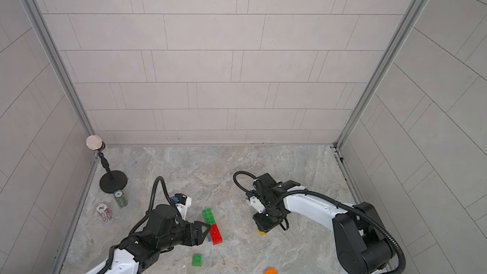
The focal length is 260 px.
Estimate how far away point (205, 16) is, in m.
0.823
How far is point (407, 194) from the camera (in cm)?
84.5
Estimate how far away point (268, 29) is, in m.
0.856
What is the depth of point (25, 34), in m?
0.766
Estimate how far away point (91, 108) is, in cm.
108.6
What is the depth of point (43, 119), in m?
0.878
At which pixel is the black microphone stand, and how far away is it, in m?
(113, 182), 1.048 m
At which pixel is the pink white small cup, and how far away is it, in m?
(106, 214), 0.920 m
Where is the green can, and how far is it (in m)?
(119, 196), 0.952 m
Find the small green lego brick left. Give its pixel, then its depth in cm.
(196, 260), 84.8 cm
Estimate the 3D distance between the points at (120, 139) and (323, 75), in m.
0.923
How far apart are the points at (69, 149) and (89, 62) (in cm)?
34.8
